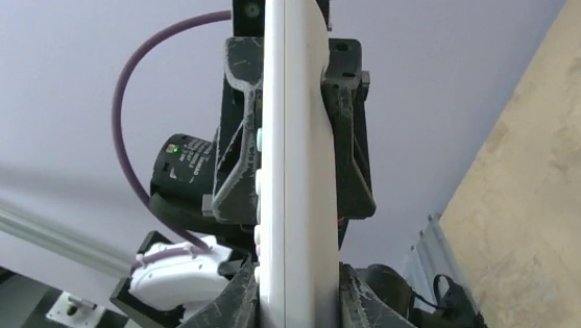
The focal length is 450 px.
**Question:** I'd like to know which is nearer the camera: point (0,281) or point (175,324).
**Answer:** Point (175,324)

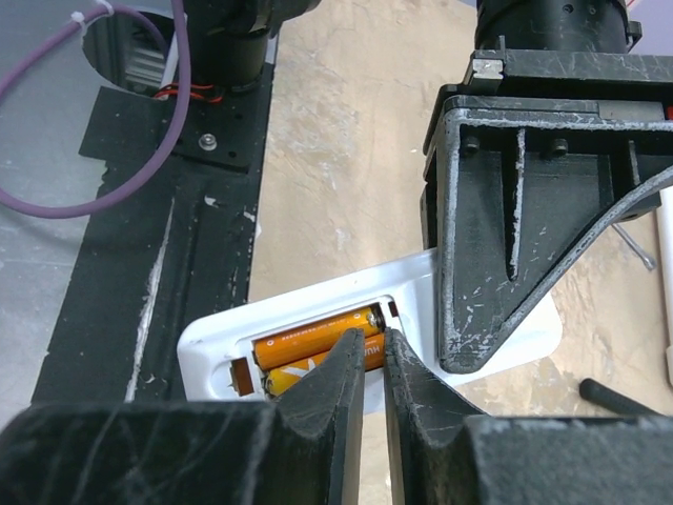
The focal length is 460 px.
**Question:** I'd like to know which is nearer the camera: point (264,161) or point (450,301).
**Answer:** Point (450,301)

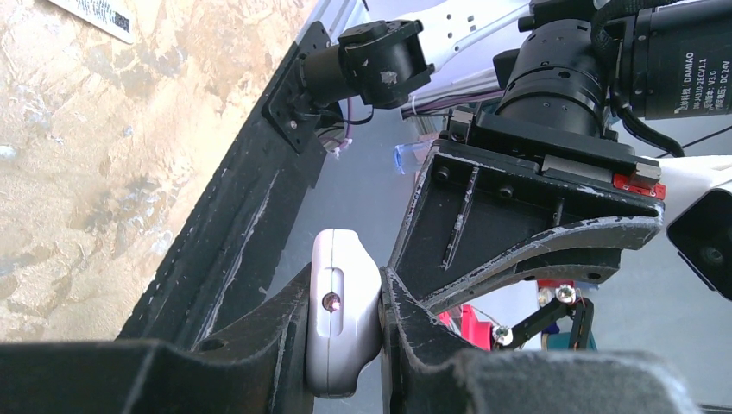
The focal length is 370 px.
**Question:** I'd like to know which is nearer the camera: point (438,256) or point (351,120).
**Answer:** Point (438,256)

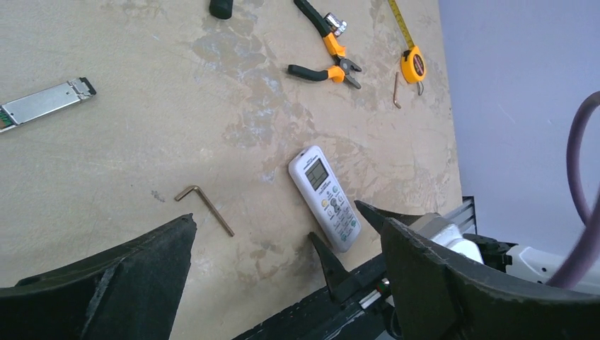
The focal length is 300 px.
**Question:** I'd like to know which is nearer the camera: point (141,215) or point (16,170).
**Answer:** Point (16,170)

